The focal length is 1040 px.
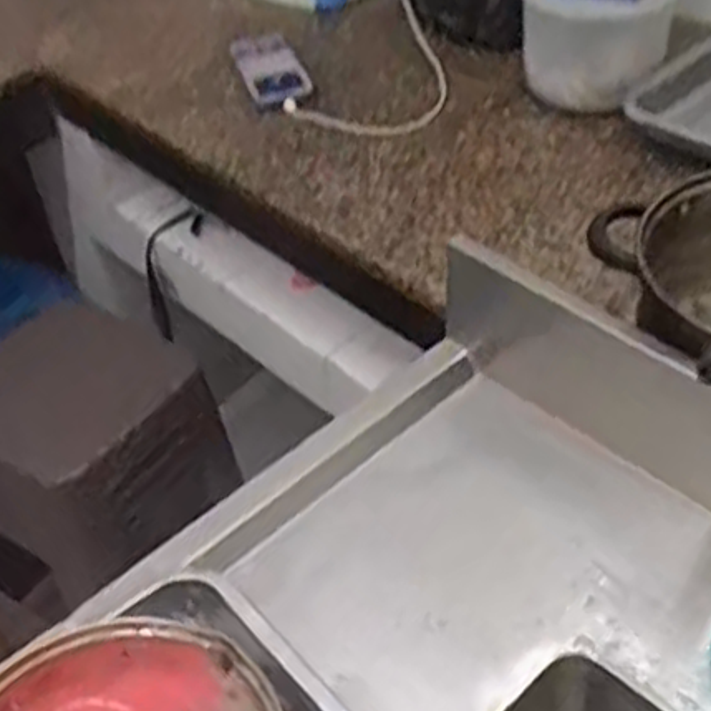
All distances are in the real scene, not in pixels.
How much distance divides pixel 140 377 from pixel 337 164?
0.41 meters

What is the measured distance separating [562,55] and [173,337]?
664 millimetres

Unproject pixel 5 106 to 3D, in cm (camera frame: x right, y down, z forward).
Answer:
(-49.6, -35.3, 148.1)

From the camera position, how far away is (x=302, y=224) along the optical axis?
3.450ft

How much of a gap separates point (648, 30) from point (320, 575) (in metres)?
0.66

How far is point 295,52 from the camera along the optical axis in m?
1.29

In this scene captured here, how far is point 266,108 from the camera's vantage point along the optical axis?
3.963ft

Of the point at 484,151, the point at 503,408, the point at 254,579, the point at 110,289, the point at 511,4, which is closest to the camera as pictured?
the point at 254,579

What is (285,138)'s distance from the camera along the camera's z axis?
1155 mm

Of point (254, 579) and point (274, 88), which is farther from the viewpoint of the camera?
point (274, 88)

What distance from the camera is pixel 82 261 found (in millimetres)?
1585

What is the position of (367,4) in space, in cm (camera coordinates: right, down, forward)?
(1.5, -45.0, 133.4)

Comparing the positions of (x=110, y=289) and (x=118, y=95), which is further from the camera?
(x=110, y=289)

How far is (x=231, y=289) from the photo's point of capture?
136.2cm

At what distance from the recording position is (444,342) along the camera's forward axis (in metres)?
0.92

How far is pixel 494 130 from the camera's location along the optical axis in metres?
1.13

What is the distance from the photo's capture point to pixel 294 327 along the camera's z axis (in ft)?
4.65

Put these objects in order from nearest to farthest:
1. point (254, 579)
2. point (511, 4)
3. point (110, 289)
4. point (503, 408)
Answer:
point (254, 579)
point (503, 408)
point (511, 4)
point (110, 289)

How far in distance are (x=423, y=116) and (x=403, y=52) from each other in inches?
5.30

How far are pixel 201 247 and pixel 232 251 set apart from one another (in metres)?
0.05

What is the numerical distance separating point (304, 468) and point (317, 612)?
0.12 metres

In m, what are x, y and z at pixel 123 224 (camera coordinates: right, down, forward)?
(-0.334, -0.188, 1.503)

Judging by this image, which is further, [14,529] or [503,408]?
[14,529]
